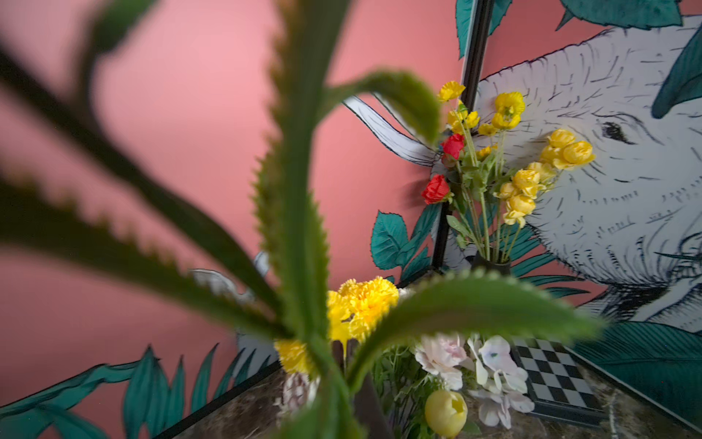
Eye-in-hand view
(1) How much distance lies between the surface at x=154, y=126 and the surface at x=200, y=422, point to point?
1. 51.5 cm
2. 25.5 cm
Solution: 1. 51.5 cm
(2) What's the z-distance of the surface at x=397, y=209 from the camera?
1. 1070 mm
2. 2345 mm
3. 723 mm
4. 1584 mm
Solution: 3. 723 mm
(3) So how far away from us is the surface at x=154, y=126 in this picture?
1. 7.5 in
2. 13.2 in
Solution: 2. 13.2 in
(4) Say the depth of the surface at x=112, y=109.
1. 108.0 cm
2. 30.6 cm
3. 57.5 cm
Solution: 2. 30.6 cm
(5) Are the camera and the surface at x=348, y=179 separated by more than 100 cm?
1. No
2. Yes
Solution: 1. No
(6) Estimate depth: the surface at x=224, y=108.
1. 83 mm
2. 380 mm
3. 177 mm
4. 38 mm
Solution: 2. 380 mm
